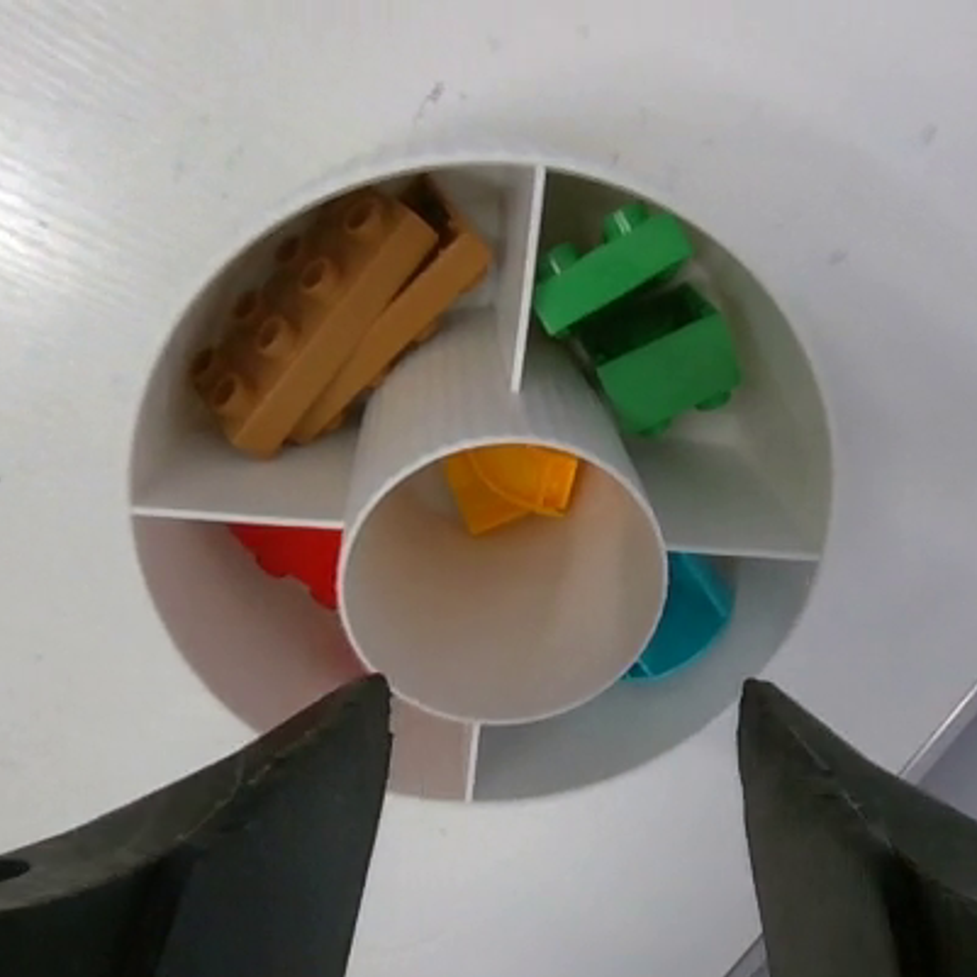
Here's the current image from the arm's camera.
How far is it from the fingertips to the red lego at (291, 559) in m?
0.112 m
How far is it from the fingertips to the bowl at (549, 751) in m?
0.102 m
